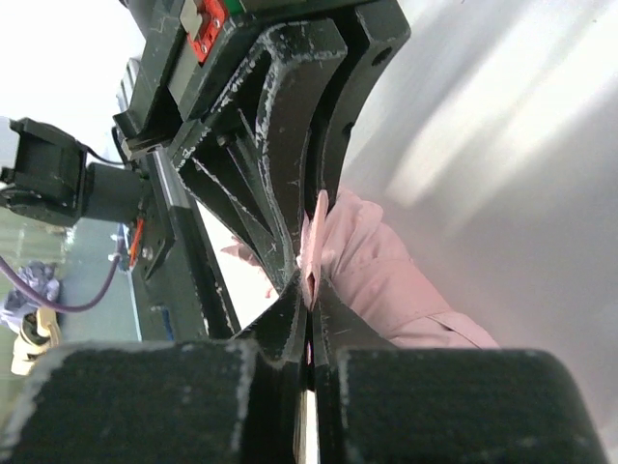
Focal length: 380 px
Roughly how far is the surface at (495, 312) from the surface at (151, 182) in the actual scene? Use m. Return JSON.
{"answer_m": 0.397}
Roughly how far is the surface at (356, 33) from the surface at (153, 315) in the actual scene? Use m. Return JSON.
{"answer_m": 0.367}
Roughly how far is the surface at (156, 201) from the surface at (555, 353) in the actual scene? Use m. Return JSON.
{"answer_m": 0.391}
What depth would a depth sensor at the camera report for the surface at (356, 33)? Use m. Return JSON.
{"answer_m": 0.110}
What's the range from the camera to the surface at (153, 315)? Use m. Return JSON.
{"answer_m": 0.395}
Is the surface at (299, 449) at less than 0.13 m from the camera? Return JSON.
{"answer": true}
